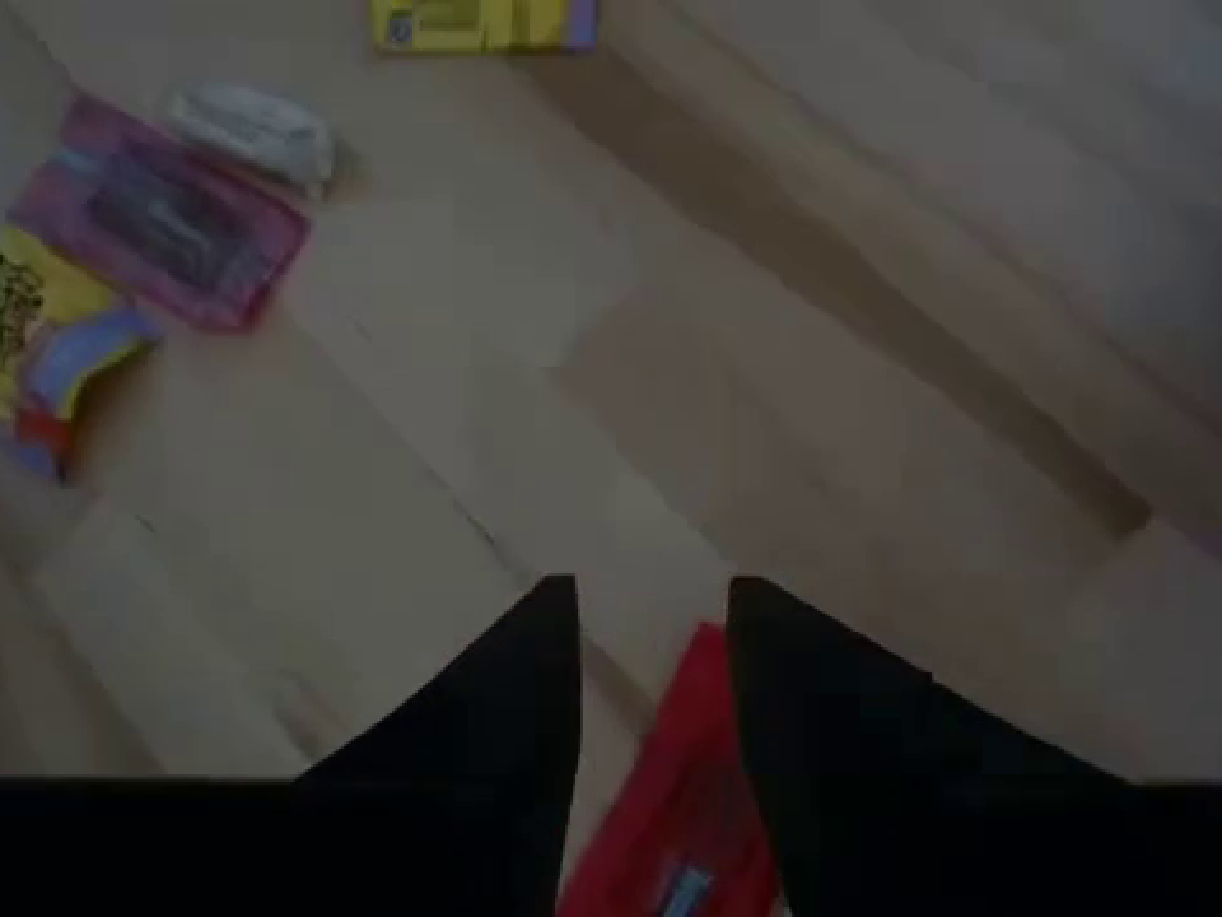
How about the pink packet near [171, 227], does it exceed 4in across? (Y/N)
N
